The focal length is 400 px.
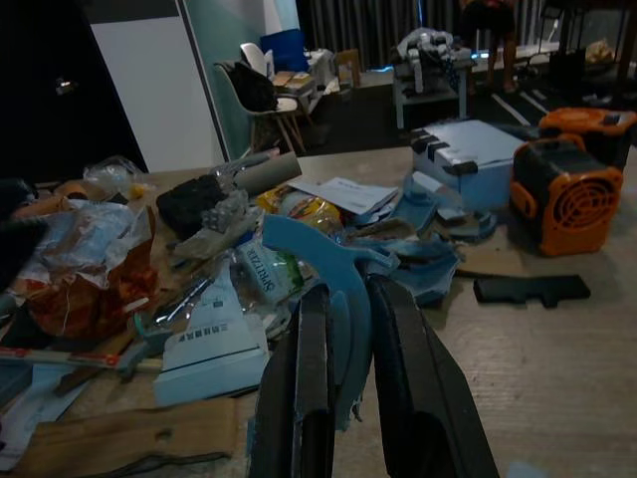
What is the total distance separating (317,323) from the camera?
85mm

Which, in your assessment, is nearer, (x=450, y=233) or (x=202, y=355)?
(x=202, y=355)

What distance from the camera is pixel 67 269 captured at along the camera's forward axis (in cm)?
35.8

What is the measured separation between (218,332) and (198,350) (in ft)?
0.061

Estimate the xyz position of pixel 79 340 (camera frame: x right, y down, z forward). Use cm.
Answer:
(-21.4, 9.1, 36.1)

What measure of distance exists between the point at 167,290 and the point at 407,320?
370 millimetres

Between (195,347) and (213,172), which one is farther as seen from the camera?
(213,172)

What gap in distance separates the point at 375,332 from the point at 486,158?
1.302 ft

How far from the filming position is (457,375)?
0.074 m

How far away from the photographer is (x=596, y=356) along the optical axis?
0.868 feet

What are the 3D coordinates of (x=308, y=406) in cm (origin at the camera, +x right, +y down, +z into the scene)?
(-0.2, 2.7, 6.6)

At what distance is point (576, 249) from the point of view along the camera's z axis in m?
0.351

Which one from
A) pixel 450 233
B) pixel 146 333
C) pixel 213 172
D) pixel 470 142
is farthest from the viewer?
pixel 213 172

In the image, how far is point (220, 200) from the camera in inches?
18.54

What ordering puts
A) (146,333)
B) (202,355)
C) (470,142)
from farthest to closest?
1. (470,142)
2. (146,333)
3. (202,355)

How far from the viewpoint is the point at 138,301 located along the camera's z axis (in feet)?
1.230

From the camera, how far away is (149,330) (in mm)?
339

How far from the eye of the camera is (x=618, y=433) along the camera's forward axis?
220 millimetres

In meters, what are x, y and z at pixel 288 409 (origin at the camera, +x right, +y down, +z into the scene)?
(-0.005, 0.029, 0.069)

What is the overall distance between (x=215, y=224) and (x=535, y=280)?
0.984 feet

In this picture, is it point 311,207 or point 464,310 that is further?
point 311,207

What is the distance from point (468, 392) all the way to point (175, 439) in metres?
0.239

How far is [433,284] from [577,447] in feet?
0.470
